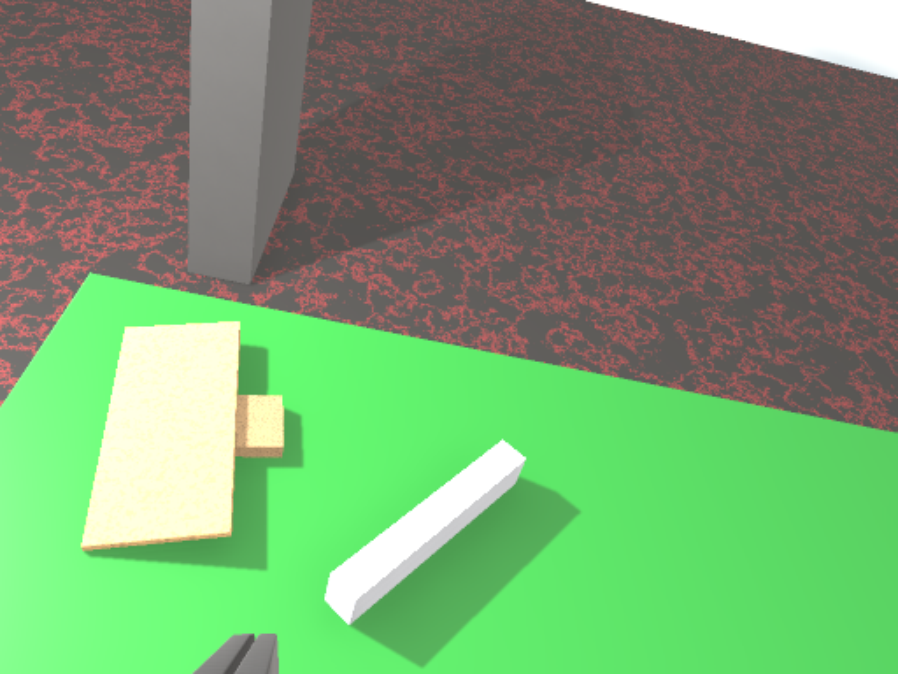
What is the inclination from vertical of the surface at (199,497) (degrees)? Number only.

81

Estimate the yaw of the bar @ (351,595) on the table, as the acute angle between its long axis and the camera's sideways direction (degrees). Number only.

49

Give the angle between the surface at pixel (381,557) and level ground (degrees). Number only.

0

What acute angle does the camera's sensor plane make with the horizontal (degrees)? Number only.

50

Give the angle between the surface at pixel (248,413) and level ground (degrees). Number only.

0

